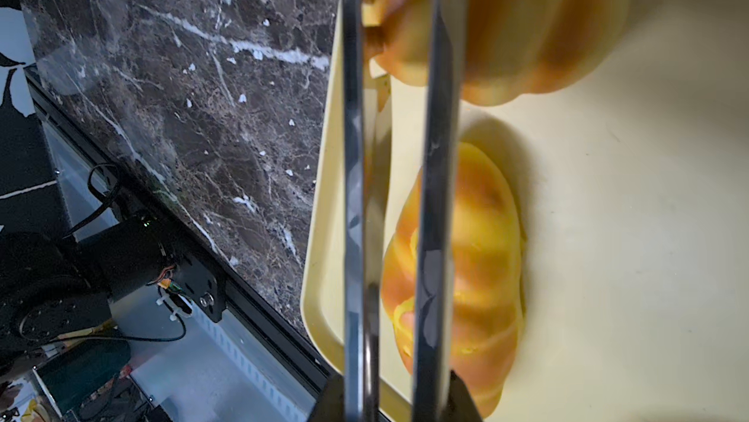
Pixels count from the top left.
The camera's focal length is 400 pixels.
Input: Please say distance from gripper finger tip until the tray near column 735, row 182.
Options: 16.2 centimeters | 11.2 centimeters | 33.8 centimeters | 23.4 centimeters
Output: 11.2 centimeters
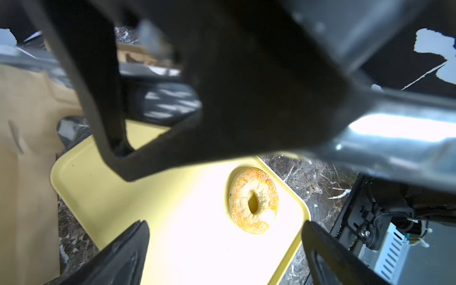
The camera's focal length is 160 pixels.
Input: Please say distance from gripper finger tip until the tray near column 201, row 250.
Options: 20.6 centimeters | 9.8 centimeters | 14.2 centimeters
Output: 20.6 centimeters
